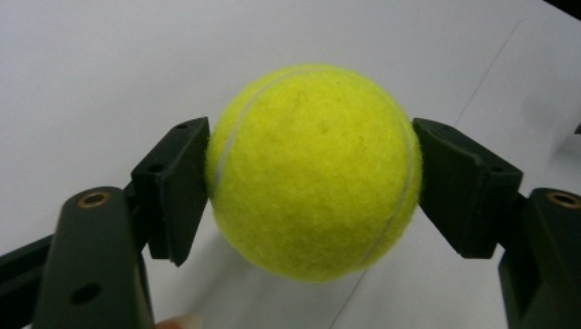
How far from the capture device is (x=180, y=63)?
0.605 feet

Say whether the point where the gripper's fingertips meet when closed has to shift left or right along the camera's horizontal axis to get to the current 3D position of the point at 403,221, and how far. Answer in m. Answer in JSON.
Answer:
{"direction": "right", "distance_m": 0.027}

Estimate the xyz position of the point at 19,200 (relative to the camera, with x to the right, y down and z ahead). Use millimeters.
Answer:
(-122, 16, 133)

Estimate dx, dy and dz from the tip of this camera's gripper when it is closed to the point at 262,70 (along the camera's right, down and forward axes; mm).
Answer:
(-23, -57, 86)

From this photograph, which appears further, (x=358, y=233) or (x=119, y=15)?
(x=119, y=15)

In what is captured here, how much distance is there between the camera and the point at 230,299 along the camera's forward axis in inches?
5.14

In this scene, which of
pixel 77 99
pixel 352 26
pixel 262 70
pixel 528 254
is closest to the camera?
pixel 528 254

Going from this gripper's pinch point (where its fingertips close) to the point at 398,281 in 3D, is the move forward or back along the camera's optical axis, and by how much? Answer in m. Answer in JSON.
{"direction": "forward", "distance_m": 0.039}

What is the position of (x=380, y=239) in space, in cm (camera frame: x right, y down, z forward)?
(2.4, 2.0, 8.0)

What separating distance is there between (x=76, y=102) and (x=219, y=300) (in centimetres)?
13.0

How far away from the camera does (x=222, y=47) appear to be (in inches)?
7.77

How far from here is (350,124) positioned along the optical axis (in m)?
0.072

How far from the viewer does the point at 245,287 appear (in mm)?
134

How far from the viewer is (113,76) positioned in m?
0.171

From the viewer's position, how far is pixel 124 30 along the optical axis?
188 mm

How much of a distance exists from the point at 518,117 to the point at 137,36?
0.275m

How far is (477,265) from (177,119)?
7.17 inches

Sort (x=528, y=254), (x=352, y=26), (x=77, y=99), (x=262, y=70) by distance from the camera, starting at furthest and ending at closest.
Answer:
(x=352, y=26)
(x=262, y=70)
(x=77, y=99)
(x=528, y=254)

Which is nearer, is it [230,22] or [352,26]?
[230,22]

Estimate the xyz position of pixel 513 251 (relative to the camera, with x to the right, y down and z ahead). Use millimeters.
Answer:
(54, 21, 72)

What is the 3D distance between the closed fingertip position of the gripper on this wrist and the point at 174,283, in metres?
0.082

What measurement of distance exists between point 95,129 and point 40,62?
0.057 metres

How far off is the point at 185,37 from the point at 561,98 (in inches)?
11.71

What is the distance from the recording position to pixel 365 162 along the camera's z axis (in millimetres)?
72

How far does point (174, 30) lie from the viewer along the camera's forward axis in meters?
0.196

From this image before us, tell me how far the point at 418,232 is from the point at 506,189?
93mm

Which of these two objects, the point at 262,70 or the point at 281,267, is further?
the point at 262,70
